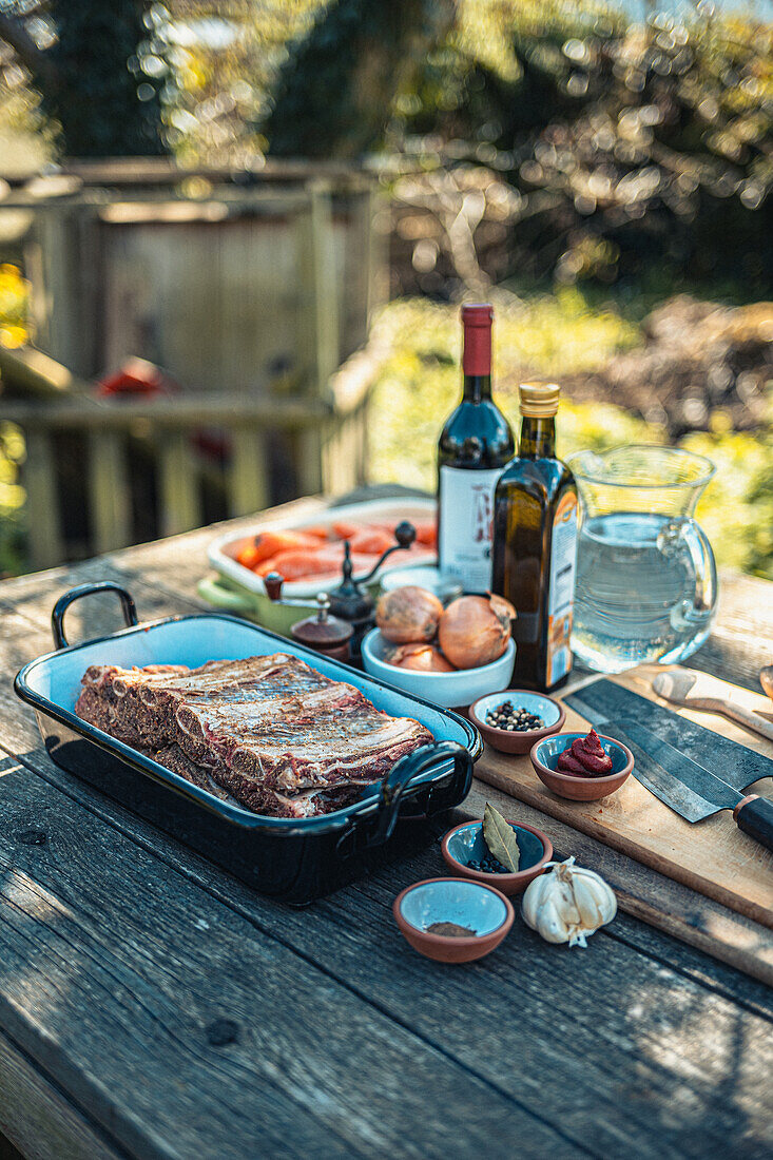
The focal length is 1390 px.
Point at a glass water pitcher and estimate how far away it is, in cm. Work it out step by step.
Pixel: (642, 558)
Edges: (639, 662), (644, 444)
Apparent size = √((644 - 639)² + (662 - 444)²) = 218 px
Physical size ≈ 19.9 cm
Distance = focal length × physical size / apparent size = 1390 × 19.9 / 218 = 126.9 cm
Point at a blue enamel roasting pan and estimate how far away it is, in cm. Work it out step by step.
Pixel: (230, 824)
Edges: (18, 674), (436, 831)
Apparent size = √((436 - 18)² + (831 - 674)²) = 447 px
Physical size ≈ 31.9 cm
Distance = focal length × physical size / apparent size = 1390 × 31.9 / 447 = 99.2 cm
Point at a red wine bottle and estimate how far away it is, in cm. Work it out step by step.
Pixel: (470, 463)
Edges: (463, 588), (482, 305)
Apparent size = √((482 - 463)² + (588 - 305)²) = 284 px
Physical size ≈ 26.2 cm
Distance = focal length × physical size / apparent size = 1390 × 26.2 / 284 = 128.2 cm
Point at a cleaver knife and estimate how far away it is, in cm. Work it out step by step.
Pixel: (693, 785)
Edges: (614, 728), (772, 834)
Apparent size = √((772 - 614)² + (834 - 728)²) = 190 px
Physical size ≈ 14.5 cm
Distance = focal length × physical size / apparent size = 1390 × 14.5 / 190 = 106.1 cm
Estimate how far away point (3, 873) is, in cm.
102.5
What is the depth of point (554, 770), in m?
1.068
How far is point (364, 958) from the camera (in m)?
0.938
